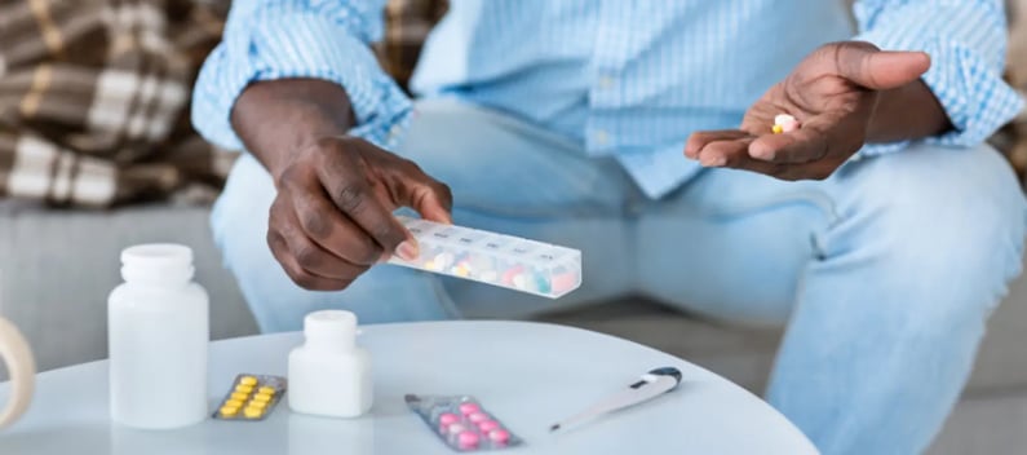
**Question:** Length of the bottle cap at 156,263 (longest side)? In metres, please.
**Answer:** 0.04 m

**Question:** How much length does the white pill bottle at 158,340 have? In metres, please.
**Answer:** 0.11 m

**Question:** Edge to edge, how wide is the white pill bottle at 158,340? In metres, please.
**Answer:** 0.06 m

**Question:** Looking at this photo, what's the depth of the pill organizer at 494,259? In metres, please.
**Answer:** 1.25 m

